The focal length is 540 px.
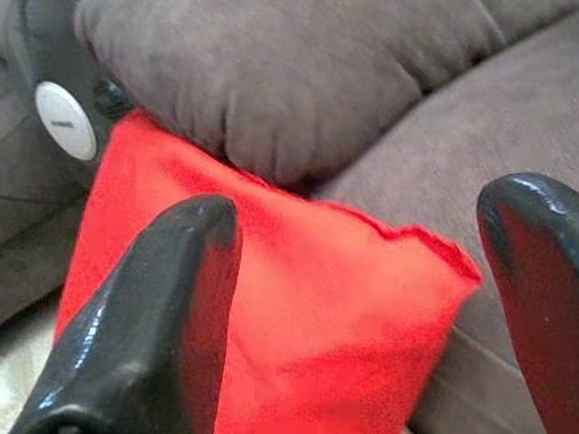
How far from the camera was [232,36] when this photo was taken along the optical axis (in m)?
0.36

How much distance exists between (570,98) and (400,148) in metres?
0.11

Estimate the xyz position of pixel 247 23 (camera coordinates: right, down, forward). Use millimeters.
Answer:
(-28, -129, 365)

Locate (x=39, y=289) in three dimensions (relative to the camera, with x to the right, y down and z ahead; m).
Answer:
(-0.444, 0.129, 0.968)

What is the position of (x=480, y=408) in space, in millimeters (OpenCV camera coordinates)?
(109, 110, 297)

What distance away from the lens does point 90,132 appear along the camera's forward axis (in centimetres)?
68.1

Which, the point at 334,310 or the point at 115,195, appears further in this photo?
the point at 115,195

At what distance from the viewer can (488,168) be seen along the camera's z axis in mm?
322

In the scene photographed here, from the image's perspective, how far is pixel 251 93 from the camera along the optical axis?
35.6 centimetres

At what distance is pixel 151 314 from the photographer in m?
0.06

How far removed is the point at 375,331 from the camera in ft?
0.84

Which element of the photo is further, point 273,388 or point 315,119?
point 315,119

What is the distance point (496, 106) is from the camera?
0.36m

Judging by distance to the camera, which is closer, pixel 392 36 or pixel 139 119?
pixel 392 36

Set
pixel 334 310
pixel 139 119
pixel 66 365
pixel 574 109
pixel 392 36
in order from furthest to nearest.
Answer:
1. pixel 139 119
2. pixel 392 36
3. pixel 574 109
4. pixel 334 310
5. pixel 66 365

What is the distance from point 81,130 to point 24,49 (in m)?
0.15

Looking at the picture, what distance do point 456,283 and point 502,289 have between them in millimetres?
159

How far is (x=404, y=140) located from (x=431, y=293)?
0.16 meters

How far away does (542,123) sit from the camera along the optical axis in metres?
0.33

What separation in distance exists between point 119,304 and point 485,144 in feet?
1.03

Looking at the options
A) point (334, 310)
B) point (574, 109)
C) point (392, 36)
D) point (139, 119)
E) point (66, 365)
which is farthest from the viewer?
point (139, 119)

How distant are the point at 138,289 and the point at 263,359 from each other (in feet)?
0.74

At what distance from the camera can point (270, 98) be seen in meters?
0.36
